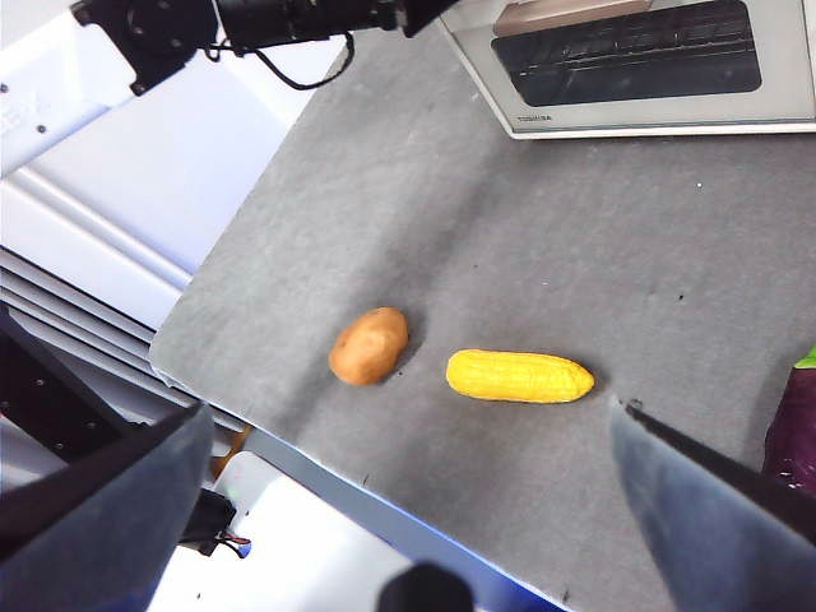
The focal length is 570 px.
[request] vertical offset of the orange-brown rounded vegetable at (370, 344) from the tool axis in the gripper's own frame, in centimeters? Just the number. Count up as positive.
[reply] -17.3
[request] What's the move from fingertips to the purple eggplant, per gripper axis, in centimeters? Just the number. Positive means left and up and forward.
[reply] [-23.0, -12.9, +18.5]
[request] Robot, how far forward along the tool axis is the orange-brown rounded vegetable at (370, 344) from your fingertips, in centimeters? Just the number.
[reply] 40.6
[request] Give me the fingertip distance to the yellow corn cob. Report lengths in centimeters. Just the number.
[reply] 36.1
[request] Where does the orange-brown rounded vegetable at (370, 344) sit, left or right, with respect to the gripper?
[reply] left
